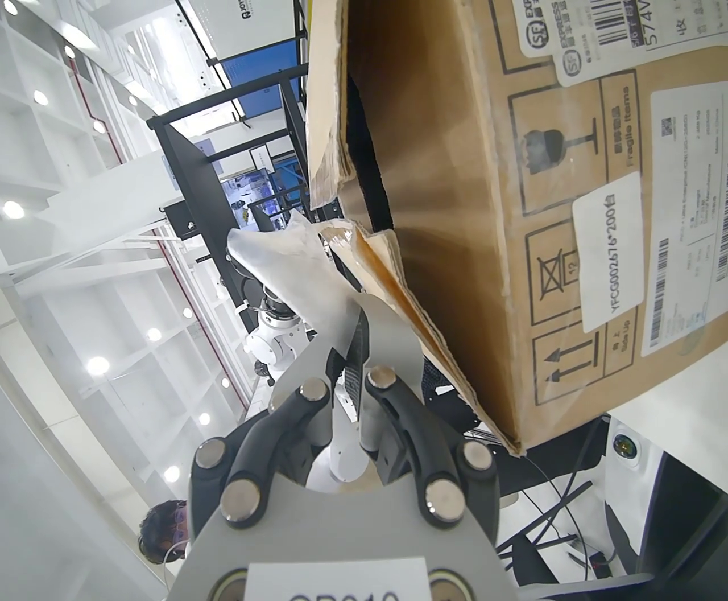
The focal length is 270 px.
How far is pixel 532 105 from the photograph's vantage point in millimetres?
70

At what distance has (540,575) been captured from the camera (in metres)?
0.875

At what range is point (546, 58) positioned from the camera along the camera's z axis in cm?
6.6

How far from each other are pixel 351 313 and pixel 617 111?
4.38 inches

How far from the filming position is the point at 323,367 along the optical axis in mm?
96

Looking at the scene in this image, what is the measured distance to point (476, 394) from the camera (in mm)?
136

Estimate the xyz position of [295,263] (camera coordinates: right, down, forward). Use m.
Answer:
(-0.026, -0.015, 0.113)

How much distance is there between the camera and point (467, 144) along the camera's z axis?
0.080m

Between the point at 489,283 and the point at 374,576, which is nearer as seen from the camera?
the point at 374,576

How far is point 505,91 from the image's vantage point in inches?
2.67

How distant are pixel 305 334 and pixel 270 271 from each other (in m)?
0.415

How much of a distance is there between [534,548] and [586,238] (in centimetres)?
135.4

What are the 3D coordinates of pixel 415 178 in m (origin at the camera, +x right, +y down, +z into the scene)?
(0.026, -0.057, 0.125)

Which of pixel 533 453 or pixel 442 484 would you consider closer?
pixel 442 484

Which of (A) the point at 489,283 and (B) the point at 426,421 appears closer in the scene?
(B) the point at 426,421

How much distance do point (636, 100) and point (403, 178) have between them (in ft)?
0.297

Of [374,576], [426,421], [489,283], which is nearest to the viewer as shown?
[374,576]

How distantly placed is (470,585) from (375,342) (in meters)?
0.065

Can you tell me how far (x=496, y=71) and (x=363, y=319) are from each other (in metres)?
0.087

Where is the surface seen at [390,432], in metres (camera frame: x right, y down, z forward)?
(0.009, 0.038, 0.080)

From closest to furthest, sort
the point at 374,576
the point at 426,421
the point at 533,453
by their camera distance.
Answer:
1. the point at 374,576
2. the point at 426,421
3. the point at 533,453

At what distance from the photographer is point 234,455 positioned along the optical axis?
7.1 centimetres

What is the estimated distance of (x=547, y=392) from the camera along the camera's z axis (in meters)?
0.108
